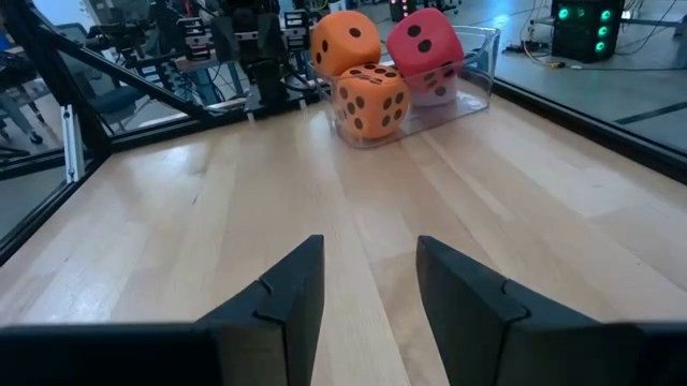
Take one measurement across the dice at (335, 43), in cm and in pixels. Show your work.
True span ≈ 10.0 cm
Edges: (310, 53), (376, 29)
Span in the image = √((376 - 310)² + (53 - 29)²) = 70 px
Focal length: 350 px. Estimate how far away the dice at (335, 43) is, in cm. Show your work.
Distance from the camera = focal length × true span / span in the image = 350 × 10.0 / 70 = 50.0 cm
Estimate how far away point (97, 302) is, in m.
0.325
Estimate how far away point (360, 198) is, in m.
0.387
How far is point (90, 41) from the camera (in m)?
1.538
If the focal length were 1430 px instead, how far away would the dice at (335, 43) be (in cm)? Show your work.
Distance from the camera = focal length × true span / span in the image = 1430 × 10.0 / 70 = 204.3 cm
